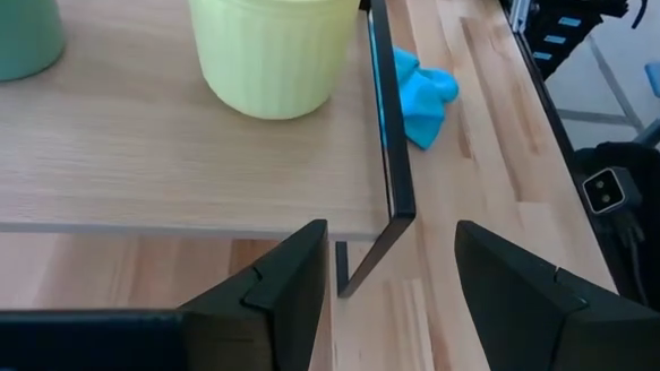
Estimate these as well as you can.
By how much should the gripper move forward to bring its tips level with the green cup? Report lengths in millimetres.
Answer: 102 millimeters
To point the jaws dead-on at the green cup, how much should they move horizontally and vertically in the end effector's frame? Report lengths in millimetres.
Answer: Left by 181 millimeters, up by 63 millimeters
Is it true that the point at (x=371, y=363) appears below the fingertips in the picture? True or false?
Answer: True
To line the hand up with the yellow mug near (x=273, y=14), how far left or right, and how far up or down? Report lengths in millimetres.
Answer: Left by 48 millimeters, up by 67 millimeters
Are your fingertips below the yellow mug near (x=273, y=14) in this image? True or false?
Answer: True
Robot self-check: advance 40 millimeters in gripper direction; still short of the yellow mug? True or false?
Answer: True
